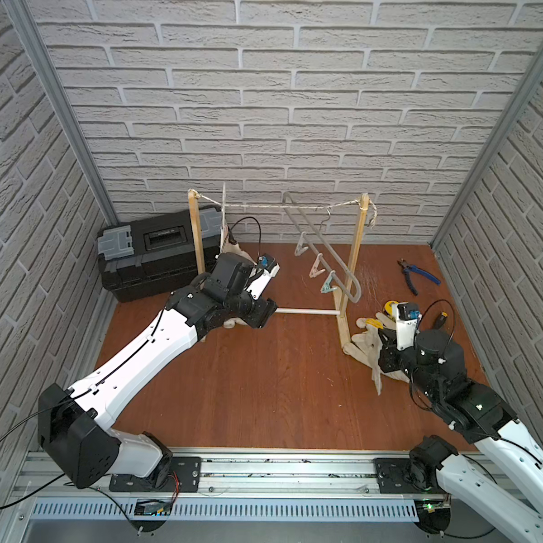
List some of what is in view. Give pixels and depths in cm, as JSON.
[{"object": "blue handled pliers", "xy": [407, 269], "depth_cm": 114.0}]
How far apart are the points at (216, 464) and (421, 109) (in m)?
1.055
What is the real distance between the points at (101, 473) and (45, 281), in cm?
56.0
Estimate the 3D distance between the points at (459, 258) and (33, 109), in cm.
131.5
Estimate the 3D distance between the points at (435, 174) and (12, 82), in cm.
115.0
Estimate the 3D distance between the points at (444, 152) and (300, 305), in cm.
63.6
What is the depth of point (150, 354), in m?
0.466
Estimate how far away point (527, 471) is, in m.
0.457
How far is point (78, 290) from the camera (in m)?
0.978
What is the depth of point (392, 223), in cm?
120.4
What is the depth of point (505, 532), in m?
0.538
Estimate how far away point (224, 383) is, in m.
0.894
